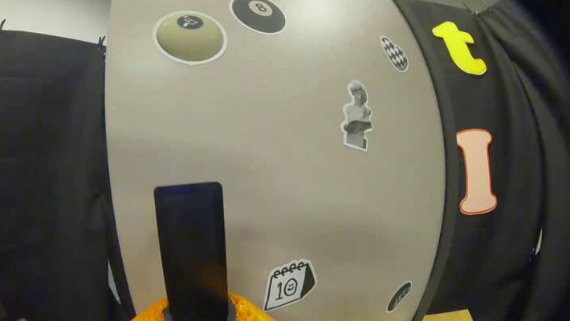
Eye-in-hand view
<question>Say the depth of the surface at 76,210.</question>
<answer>324 millimeters</answer>
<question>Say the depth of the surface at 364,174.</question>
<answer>196 millimeters</answer>
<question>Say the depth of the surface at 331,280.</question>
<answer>175 millimeters</answer>
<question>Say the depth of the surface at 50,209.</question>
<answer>279 millimeters</answer>
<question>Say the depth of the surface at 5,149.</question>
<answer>222 millimeters</answer>
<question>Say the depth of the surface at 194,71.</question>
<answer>138 millimeters</answer>
